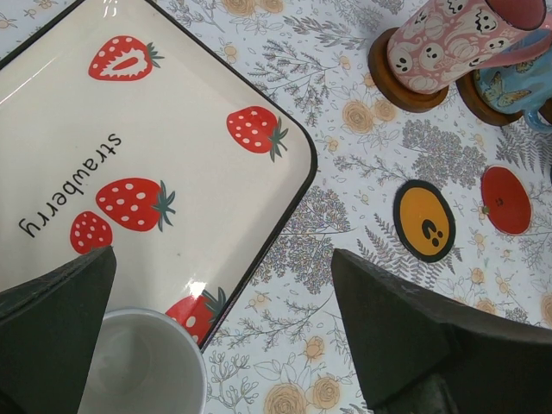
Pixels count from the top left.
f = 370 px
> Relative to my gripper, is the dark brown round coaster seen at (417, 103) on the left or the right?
right
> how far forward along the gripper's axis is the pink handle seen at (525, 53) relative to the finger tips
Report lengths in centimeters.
29.7
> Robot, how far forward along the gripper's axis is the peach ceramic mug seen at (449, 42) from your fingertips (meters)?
0.275
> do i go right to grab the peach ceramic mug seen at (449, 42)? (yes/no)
Yes
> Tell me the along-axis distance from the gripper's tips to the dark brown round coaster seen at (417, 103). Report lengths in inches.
11.5
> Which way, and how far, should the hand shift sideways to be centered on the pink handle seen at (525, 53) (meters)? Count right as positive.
0.319
